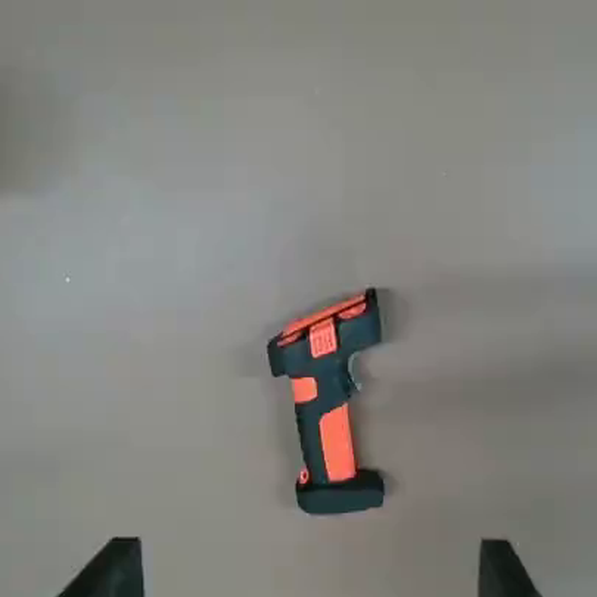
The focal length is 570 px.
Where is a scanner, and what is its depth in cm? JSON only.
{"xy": [326, 401], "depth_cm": 49.5}
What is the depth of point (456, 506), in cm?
54.2
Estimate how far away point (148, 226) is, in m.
0.503
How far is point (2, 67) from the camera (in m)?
0.483
